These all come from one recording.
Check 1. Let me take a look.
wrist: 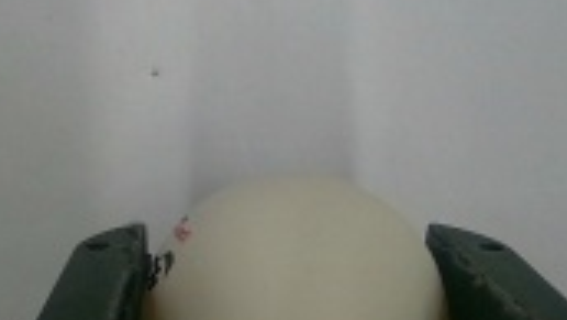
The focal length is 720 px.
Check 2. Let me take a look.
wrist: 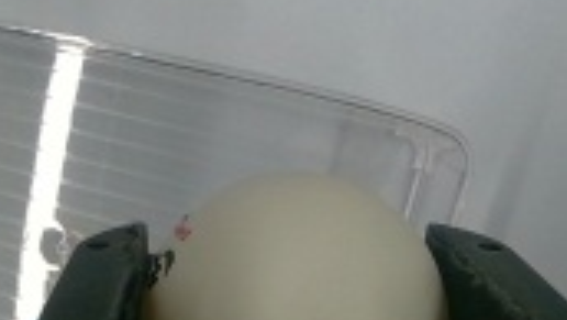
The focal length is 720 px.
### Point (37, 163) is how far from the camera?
28.3 centimetres

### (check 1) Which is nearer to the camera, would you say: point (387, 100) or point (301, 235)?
Point (301, 235)

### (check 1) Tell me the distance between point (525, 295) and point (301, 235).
2.6 centimetres

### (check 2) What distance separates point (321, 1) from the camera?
27.1 centimetres

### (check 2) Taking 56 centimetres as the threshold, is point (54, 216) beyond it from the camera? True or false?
False

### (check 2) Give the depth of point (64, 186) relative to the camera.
28.4 centimetres

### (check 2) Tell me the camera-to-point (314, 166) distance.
27.6 centimetres

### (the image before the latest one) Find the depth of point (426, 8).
13.1 centimetres

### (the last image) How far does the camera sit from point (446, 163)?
27.4 centimetres

